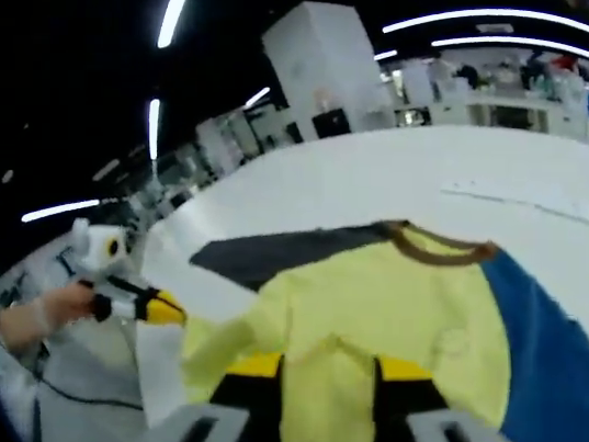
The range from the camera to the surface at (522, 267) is 14.8 centimeters.
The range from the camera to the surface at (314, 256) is 31.9 centimeters.
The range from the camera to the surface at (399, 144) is 69.0 centimeters.
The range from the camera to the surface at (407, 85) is 180.8 centimeters.
